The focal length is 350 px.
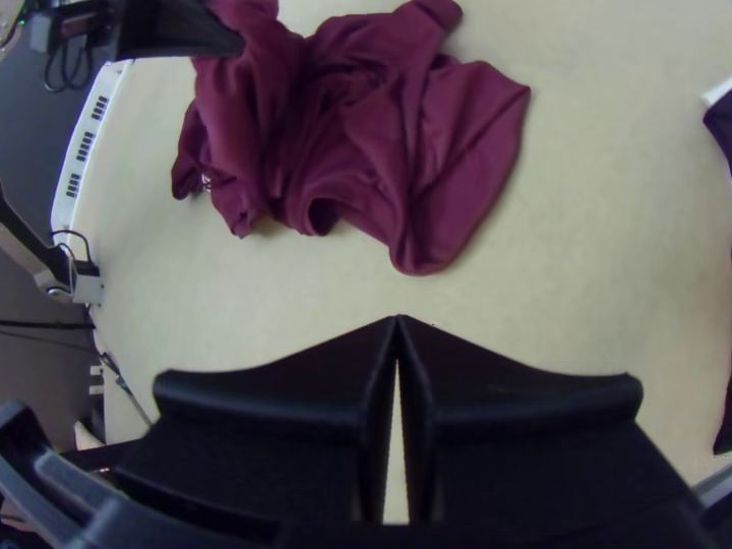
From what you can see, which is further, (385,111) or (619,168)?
(385,111)

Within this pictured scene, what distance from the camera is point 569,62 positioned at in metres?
0.20

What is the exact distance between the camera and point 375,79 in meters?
0.26

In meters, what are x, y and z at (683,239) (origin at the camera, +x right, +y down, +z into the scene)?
(0.213, -0.016, 0.162)

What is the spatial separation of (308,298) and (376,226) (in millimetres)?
86

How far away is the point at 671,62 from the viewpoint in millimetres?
155

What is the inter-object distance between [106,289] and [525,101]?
671 millimetres

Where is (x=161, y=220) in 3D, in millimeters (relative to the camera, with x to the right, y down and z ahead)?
(-279, -64, 411)

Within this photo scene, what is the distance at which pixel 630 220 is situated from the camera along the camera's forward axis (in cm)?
18.2

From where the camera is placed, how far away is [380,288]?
0.862ft

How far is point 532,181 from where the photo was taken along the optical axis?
0.21 m

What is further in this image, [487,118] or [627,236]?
[487,118]

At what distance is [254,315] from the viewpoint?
0.32 m

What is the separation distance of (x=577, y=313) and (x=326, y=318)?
0.622 ft

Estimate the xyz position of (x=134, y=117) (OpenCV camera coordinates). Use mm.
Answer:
(-450, -276, 506)

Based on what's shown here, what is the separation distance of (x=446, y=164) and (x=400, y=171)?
34mm

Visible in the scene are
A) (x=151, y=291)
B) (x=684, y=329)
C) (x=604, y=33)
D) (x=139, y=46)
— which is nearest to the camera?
(x=139, y=46)

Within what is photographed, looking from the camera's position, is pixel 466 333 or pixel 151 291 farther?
pixel 151 291

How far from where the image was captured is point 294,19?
1.076 feet

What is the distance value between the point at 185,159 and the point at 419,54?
26.5cm

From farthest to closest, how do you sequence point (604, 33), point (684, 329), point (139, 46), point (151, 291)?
point (151, 291)
point (604, 33)
point (684, 329)
point (139, 46)

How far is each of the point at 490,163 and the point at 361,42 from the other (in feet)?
0.52

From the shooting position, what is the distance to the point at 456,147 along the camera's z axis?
0.23 m
